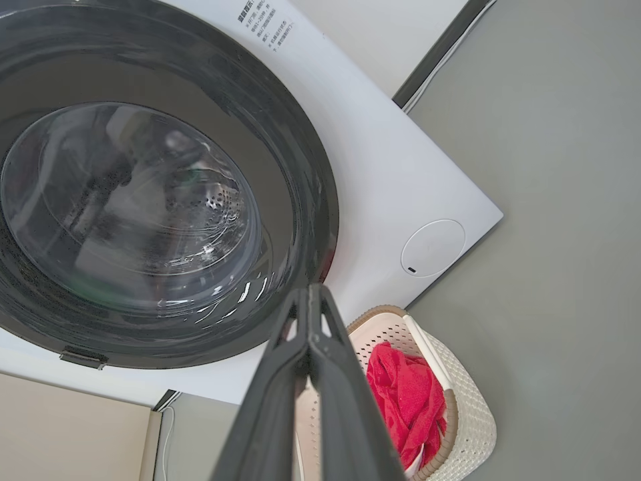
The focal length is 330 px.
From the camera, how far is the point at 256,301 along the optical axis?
46.8 cm

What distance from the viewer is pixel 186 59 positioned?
30.1cm

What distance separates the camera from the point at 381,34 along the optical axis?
984mm

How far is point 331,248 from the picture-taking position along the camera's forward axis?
463mm

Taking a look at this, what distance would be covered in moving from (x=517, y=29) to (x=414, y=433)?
35.85 inches

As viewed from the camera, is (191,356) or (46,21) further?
(191,356)

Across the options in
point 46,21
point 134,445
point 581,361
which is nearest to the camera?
point 46,21

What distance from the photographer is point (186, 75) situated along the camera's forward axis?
30.9cm

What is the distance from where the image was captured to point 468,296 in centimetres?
55.6

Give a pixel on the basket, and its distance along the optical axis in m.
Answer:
(473,417), 0.370 m

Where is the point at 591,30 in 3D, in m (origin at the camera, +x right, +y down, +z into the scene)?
(0.498, -0.386, 0.624)

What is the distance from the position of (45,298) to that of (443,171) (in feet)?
1.955

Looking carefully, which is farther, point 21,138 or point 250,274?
point 250,274

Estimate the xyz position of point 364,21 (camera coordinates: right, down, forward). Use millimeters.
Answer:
(122, -610, 957)

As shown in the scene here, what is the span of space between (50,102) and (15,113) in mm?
38

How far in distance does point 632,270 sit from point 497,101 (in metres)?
0.482

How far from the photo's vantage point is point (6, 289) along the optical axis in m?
0.401

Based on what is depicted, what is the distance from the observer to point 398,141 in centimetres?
44.0
